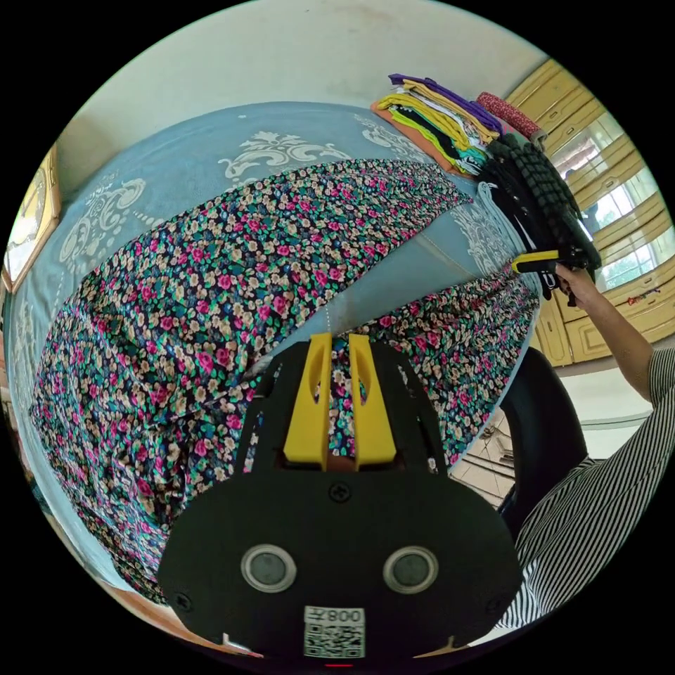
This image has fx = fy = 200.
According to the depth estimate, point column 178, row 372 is 18.3 cm from the camera.
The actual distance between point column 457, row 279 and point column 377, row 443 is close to 39.0 cm.
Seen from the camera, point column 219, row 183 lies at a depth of 24.9 cm.
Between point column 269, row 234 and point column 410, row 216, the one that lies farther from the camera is point column 410, row 216.
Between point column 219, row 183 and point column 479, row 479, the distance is 201.8 cm.
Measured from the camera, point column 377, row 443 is 6.6 cm away.
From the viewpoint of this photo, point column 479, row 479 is 106.3 cm away.
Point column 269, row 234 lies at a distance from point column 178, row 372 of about 21.9 cm.
